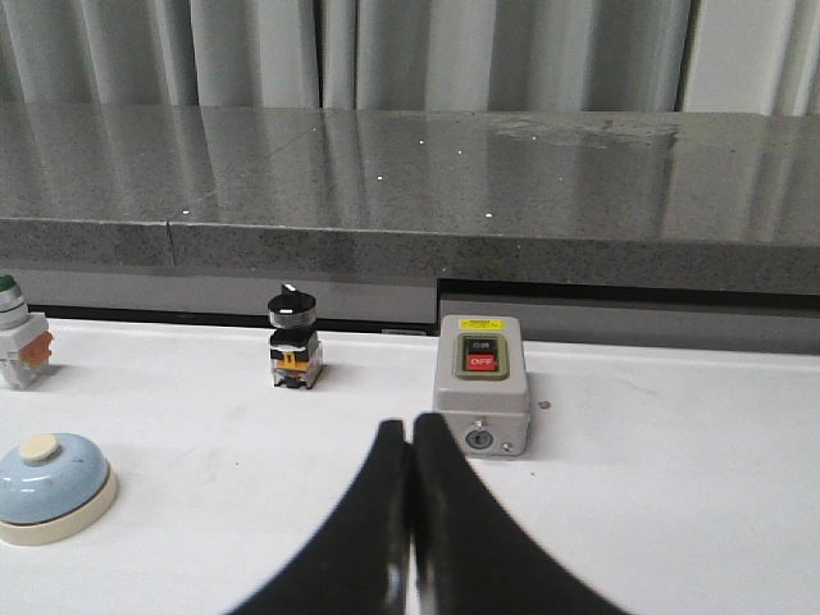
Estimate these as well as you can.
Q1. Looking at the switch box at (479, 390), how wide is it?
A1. Approx. 2.2 inches

